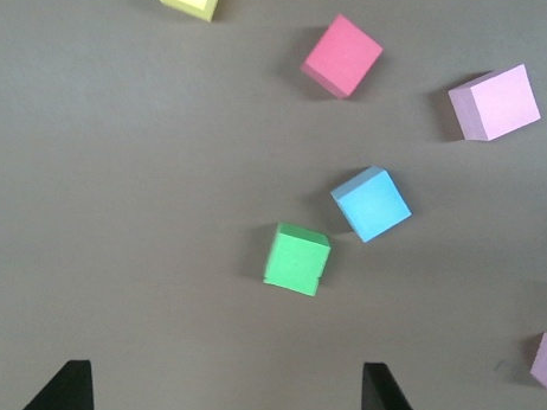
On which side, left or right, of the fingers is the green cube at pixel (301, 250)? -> right
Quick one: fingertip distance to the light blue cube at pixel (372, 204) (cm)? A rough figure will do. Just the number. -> 38
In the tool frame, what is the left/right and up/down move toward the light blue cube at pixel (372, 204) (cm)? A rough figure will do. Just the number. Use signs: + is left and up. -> [-14, 4]
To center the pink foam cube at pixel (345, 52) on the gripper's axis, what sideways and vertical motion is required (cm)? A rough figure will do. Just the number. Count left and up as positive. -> [-10, 20]
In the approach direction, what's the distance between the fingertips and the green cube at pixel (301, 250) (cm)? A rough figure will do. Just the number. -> 36
